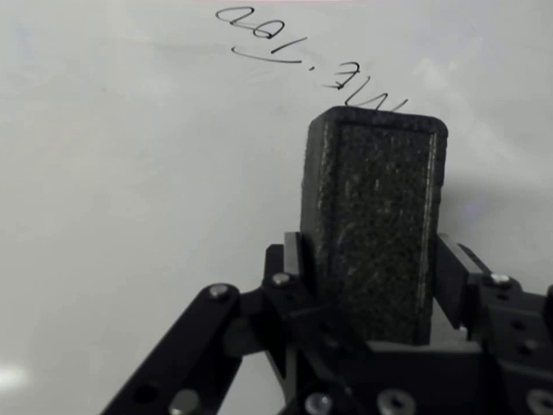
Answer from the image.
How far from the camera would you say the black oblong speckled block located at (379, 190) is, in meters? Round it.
0.14 m
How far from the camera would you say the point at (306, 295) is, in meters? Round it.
0.12 m
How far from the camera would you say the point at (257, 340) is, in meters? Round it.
0.12 m
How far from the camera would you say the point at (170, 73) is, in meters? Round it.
0.23 m
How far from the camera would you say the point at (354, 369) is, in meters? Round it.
0.08 m
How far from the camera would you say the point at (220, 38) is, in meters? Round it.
0.25 m
